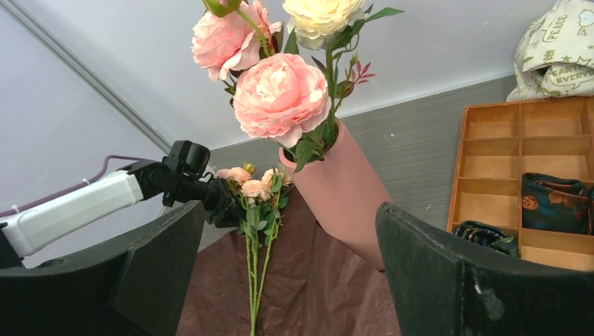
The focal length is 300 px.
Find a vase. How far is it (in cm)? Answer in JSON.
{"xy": [339, 185], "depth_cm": 36.4}
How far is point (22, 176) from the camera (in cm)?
73.0
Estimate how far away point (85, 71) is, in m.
0.881
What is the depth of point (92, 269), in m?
0.069
